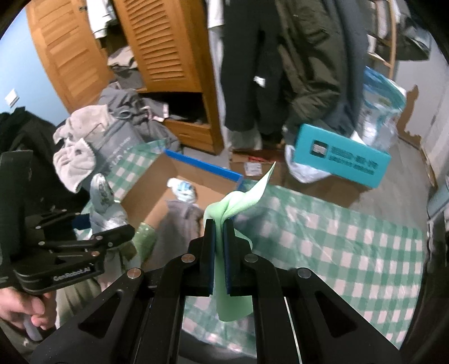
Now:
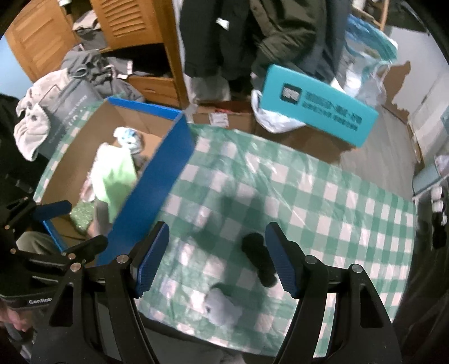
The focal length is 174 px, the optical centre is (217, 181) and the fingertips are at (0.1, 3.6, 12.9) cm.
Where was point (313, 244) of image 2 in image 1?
[338, 275]
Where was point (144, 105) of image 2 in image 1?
[202, 163]
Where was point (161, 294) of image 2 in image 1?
[217, 320]
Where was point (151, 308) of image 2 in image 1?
[206, 333]
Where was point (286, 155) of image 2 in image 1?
[318, 206]
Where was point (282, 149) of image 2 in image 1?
[315, 201]
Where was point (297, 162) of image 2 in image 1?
[326, 211]
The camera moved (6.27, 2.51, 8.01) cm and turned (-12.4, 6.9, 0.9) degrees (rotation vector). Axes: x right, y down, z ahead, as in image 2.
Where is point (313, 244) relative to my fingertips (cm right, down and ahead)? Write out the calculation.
Same point in image 1: (338, 275)
Lens distortion: too large to triangulate
Depth by eye ≈ 27.3 cm
Right of the camera ≈ 18.0 cm
Down from the camera ≈ 11.8 cm
Offset = (right, down, depth) - fingertips = (18.0, 11.8, 27.3) - (0.1, 3.6, 12.9) = (17.9, 8.2, 14.4) cm
Is that point where the fingertips would close? no
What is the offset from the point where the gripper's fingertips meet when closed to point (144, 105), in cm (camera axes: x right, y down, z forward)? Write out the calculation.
Same point in image 1: (202, 163)
Lens distortion: too large to triangulate
Depth by eye ≈ 28.0 cm
Right of the camera ≈ -13.5 cm
Down from the camera ≈ -14.0 cm
Offset = (right, down, depth) - fingertips = (-13.5, -14.0, 28.0) - (0.1, 3.6, 12.9) = (-13.6, -17.6, 15.1) cm
Is that point where the fingertips would close? no
